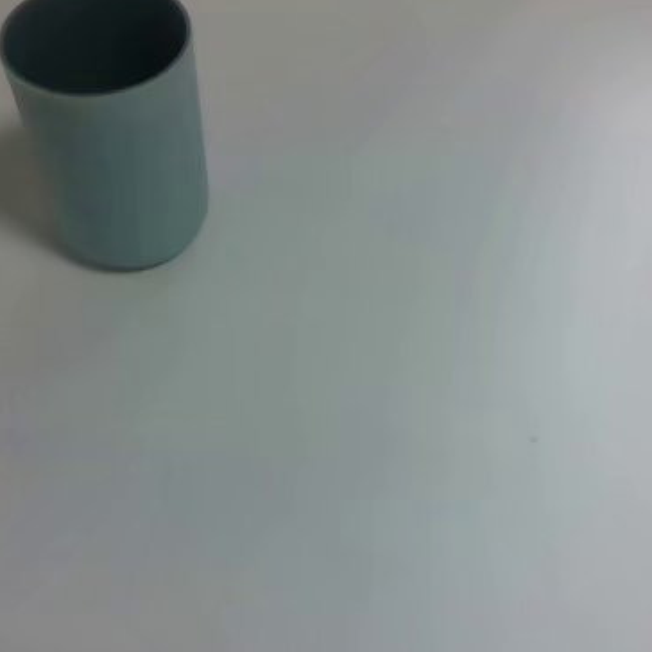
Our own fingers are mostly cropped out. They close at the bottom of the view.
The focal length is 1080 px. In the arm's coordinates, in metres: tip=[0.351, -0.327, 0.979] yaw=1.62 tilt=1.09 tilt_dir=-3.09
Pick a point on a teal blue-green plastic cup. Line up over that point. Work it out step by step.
Teal blue-green plastic cup: at (110, 120)
Where the gripper would land: below the image
Error right in the image ≈ -0.083 m
Error up in the image ≈ 0.255 m
Image right, in the arm's axes = (cos(yaw), sin(yaw)) = (cos(1.62), sin(1.62)) = (-0.049, 0.999)
Image up, in the arm's axes = (-sin(yaw), cos(yaw)) = (-0.999, -0.049)
Move = error right * image right + error up * image up = -0.083 * (-0.049, 0.999) + 0.255 * (-0.999, -0.049) = (-0.251, -0.095) m
Goal = tip + move = (0.351, -0.327) + (-0.251, -0.095) = (0.100, -0.422) m
Length of the move = sqrt((-0.251)^2 + (-0.095)^2) = 0.268 m
Already lined up (within 0.02 m)? 0.268 >= 0.02, so no
